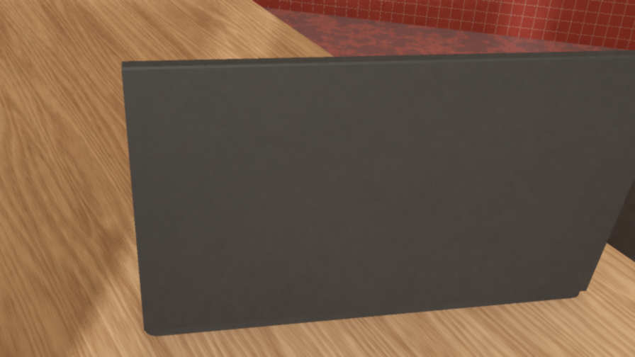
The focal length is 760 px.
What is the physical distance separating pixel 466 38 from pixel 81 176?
7.450 feet

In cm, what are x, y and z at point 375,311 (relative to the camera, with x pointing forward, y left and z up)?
(52.4, -4.0, -9.1)

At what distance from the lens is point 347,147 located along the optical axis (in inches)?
16.93

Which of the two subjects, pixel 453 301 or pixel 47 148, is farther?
pixel 47 148

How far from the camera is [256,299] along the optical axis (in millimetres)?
493

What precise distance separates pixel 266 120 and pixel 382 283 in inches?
6.19

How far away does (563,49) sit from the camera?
8.901 ft

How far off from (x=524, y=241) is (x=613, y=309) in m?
0.102

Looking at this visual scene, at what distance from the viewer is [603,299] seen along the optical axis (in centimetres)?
56.0

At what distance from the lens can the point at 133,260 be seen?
1.859 ft

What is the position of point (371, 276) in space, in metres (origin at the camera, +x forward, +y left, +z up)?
(0.500, -0.035, -0.064)

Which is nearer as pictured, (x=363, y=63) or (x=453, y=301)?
(x=363, y=63)

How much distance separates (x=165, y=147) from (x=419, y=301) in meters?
0.217

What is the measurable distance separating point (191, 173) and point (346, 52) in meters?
2.190

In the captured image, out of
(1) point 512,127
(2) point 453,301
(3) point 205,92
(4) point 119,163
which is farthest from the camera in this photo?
(4) point 119,163

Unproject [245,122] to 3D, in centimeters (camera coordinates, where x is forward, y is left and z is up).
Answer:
(40.6, 3.8, 3.0)

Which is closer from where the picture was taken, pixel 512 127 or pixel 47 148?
pixel 512 127

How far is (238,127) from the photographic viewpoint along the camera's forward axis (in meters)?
0.407

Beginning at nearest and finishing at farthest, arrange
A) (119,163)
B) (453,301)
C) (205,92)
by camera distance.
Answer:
1. (205,92)
2. (453,301)
3. (119,163)

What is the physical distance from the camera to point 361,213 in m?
0.463

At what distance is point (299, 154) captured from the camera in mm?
426

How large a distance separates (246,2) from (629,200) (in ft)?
2.402

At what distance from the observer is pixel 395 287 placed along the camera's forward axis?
1.678 ft
